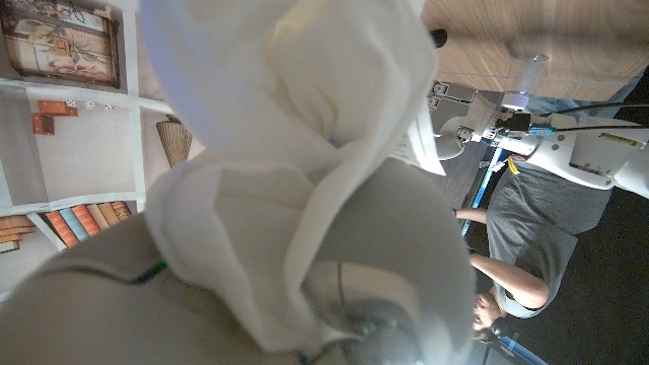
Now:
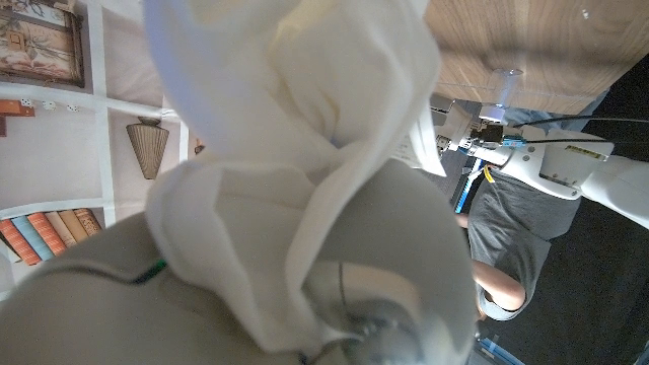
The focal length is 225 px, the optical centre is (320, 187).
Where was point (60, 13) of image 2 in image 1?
[99, 19]
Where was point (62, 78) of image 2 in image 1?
[100, 80]
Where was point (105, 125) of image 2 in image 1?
[138, 123]
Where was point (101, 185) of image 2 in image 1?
[134, 179]
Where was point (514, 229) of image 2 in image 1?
[538, 223]
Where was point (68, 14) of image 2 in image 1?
[106, 20]
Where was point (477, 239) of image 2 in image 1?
[496, 235]
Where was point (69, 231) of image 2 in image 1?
[107, 222]
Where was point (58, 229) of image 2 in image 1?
[97, 220]
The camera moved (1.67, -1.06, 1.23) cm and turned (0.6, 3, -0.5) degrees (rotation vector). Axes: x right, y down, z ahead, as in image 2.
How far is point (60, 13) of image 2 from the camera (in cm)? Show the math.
In image 1: (99, 19)
Lens distortion: small, but non-square pixels can throw off triangulation
Depth by eye: about 37.0 cm
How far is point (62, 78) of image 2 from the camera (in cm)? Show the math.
In image 1: (100, 80)
Lens distortion: small, but non-square pixels can throw off triangulation
Depth by eye: about 39.9 cm
